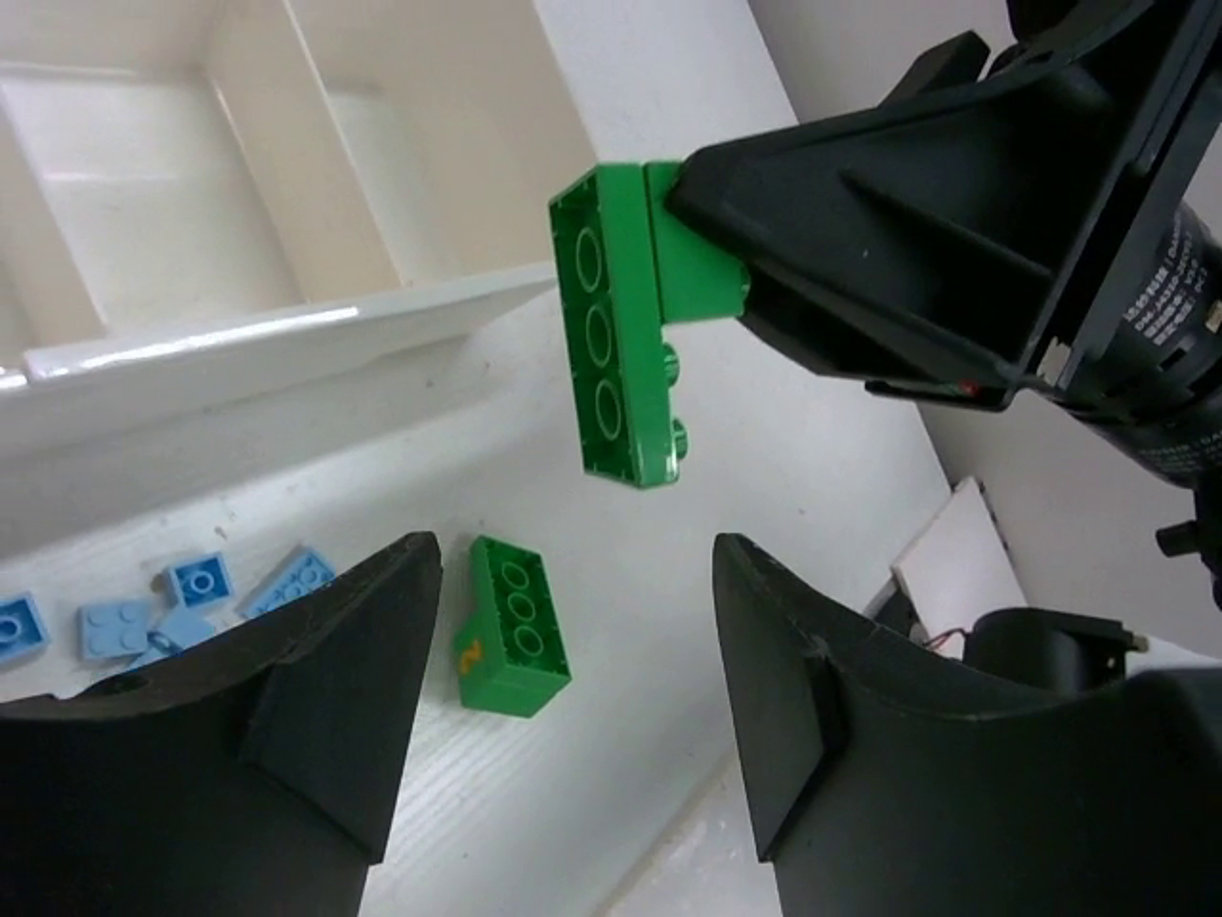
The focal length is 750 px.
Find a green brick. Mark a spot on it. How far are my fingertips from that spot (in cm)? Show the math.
Where the fingertips would meet: at (585, 550), depth ≈ 14.9 cm
Green brick: at (510, 660), depth ≈ 27.8 cm
Ahead = object depth − fingertip depth = 27.8 − 14.9 = 12.9 cm
Right of the fingertips ≈ -3.3 cm
Down from the fingertips ≈ 5.5 cm
Total distance = √(ahead² + right² + down²) = √(12.9² + (-3.3)² + 5.5²) = 14.4 cm
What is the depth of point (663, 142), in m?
0.473
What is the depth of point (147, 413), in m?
0.224
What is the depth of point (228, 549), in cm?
24.9
